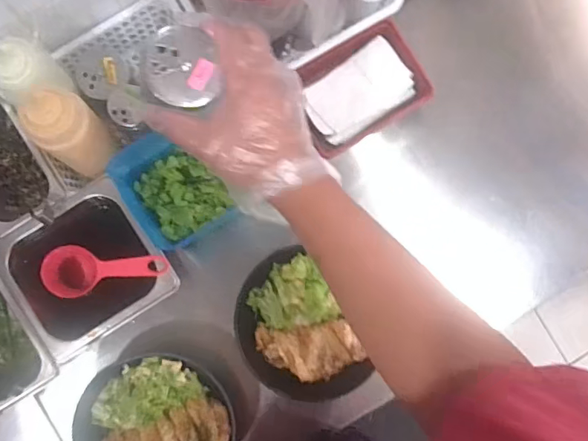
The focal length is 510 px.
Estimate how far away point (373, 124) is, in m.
0.651
